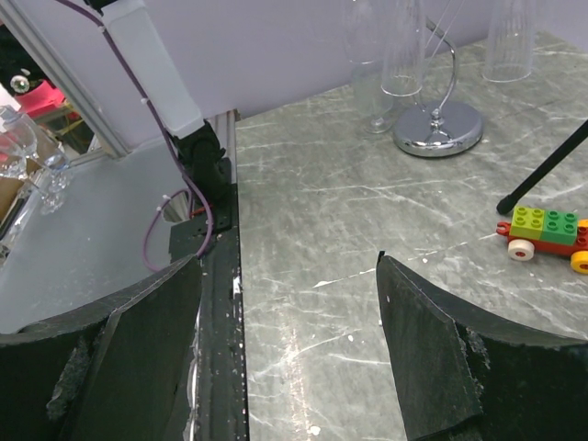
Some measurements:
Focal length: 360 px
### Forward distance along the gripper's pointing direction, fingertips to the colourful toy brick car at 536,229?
~0.173 metres

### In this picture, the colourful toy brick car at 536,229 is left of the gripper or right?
right

